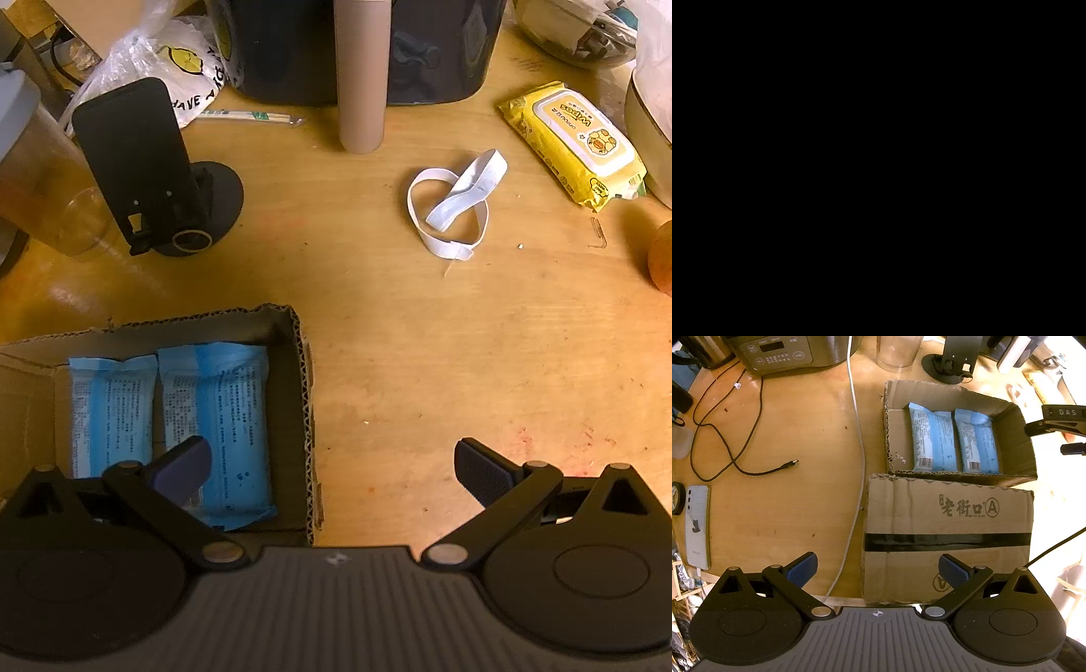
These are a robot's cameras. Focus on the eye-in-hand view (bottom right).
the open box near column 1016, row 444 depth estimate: 0.245 m
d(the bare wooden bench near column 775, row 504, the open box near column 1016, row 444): 0.399 m
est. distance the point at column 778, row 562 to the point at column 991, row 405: 0.420 m
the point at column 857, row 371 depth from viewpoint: 0.281 m
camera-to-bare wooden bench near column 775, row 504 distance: 0.264 m
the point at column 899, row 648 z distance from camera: 0.044 m
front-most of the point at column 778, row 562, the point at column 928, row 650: the point at column 928, row 650
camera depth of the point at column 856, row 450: 0.275 m
